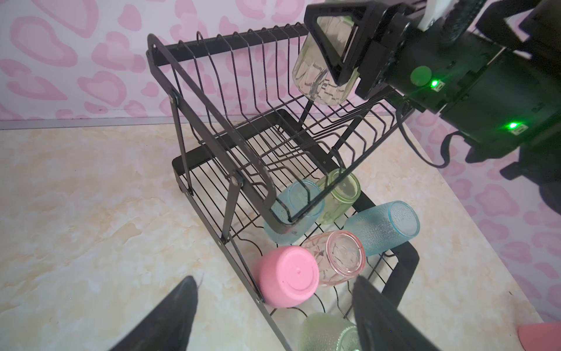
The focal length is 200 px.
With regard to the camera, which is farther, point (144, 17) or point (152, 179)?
point (152, 179)

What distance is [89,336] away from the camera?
261mm

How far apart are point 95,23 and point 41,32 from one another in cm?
7.7

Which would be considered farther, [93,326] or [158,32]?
[158,32]

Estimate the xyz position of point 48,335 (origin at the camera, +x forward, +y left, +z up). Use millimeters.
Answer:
(251, 291, -194)

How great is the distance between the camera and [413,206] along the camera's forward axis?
52.7cm

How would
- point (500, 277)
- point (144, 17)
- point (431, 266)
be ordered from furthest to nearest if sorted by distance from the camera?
point (500, 277)
point (431, 266)
point (144, 17)

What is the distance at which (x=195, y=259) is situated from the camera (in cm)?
33.6

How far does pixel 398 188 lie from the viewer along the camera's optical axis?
1.783 ft

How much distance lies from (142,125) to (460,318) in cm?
78.7

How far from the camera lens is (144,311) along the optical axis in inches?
11.29

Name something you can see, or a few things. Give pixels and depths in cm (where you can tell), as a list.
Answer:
- teal cup (382,225): 32.1 cm
- clear pink cup (337,258)
- opaque pink cup (288,276): 23.9 cm
- rack (405,264): 39.0 cm
- green cup (322,76): 24.2 cm

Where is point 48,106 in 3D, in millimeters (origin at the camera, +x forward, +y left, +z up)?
(381, 438, 126)

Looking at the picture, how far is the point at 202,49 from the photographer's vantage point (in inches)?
8.72

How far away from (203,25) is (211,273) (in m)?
0.41

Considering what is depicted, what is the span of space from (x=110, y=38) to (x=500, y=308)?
37.12 inches

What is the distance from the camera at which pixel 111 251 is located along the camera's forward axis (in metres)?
0.31

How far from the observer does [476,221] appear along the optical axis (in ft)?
2.00
